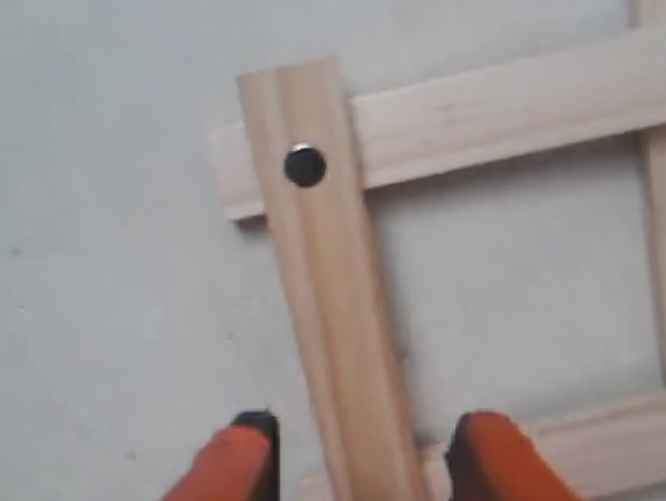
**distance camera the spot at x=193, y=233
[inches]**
About 6.5 in

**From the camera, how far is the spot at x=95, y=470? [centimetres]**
About 17.4 cm

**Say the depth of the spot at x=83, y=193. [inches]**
About 6.3 in

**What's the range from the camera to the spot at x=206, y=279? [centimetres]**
About 16.7 cm

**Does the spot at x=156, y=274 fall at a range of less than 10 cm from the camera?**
Nope

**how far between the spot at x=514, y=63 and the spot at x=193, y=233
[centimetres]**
About 7.0 cm

